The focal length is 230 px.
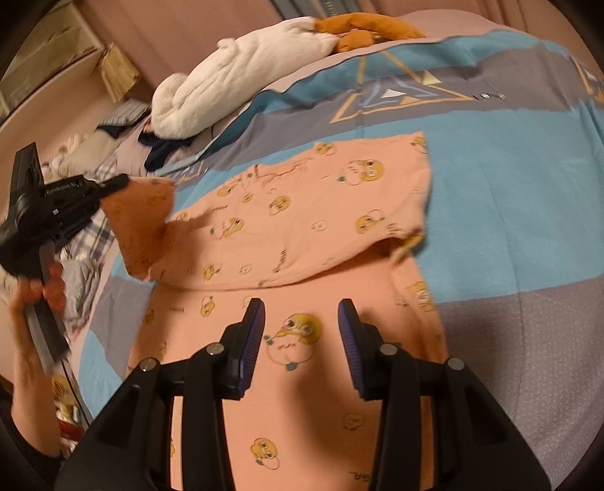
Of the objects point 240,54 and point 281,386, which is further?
point 240,54

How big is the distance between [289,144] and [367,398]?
0.379 meters

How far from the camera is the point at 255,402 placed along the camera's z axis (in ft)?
0.483

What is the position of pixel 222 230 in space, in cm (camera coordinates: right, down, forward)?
(-10.4, -2.2, 29.2)

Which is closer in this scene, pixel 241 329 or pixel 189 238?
pixel 241 329

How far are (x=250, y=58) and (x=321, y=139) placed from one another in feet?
1.088

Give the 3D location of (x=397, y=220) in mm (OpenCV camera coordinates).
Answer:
(70, -20, 162)

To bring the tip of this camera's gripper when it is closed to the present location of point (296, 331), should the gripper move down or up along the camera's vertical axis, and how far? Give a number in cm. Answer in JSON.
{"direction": "down", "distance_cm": 2.7}

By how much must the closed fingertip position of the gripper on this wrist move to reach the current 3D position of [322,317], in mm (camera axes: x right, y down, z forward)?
(14, 15, 38)

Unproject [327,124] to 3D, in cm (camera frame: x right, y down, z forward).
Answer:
(4.2, -20.9, 35.4)

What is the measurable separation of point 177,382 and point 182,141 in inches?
29.05

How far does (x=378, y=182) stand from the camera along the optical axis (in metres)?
0.213

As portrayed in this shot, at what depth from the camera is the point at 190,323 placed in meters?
0.229

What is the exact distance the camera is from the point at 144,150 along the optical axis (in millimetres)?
698

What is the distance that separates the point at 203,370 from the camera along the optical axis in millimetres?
65

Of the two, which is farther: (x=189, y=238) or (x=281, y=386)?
(x=189, y=238)

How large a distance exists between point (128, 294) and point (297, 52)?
65.8 centimetres

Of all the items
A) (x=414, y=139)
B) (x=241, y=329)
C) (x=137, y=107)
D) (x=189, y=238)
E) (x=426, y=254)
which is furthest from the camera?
(x=137, y=107)

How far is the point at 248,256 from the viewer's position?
24.3 centimetres

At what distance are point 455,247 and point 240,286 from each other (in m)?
0.195

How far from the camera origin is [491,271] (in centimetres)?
12.5

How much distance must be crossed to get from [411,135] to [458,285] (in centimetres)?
17.8

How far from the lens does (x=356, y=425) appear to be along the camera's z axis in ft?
0.366

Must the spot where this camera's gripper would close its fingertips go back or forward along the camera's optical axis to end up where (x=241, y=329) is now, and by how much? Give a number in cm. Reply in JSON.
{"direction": "back", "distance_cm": 3.8}

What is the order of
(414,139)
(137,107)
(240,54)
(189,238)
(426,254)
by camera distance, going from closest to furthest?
(426,254)
(414,139)
(189,238)
(240,54)
(137,107)

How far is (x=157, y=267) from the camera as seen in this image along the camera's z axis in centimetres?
31.6

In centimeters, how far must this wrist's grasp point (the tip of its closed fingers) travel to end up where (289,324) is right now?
5.4
